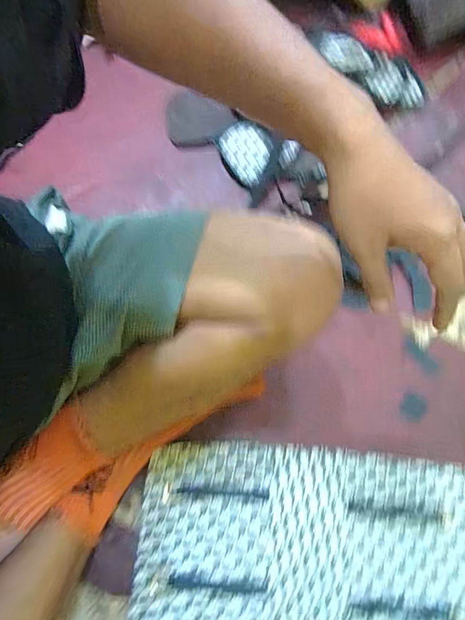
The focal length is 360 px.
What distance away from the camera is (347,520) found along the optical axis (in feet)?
1.546

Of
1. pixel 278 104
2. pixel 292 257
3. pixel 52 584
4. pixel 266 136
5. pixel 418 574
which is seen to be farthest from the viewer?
pixel 266 136

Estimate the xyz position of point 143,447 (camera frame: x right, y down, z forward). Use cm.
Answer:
(-11.0, 17.0, 44.8)

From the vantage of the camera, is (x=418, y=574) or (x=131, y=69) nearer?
(x=418, y=574)

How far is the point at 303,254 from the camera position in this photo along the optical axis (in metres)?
0.344

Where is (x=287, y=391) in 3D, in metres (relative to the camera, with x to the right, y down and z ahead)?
(0.076, 0.114, 0.507)

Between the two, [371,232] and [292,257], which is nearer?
[371,232]

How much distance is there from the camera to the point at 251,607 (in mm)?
445

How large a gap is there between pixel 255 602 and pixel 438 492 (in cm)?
27.5

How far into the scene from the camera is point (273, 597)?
0.446 meters

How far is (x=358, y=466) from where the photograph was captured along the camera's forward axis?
49.1 cm

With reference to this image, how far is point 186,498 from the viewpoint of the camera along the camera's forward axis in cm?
47.8

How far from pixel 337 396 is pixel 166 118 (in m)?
0.565

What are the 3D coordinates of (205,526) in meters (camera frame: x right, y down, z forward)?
(-0.036, 0.281, 0.474)

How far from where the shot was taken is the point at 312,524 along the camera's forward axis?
47.0 centimetres

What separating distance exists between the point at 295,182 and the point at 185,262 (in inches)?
14.29

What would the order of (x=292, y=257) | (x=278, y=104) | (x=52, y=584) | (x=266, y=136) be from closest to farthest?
(x=278, y=104) < (x=292, y=257) < (x=52, y=584) < (x=266, y=136)

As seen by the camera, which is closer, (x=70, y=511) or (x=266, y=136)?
(x=70, y=511)

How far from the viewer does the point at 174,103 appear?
66.1 centimetres

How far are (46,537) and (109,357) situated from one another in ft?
0.741

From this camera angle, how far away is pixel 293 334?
14.06 inches

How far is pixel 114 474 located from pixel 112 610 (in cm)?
17.3

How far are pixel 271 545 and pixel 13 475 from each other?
0.318m
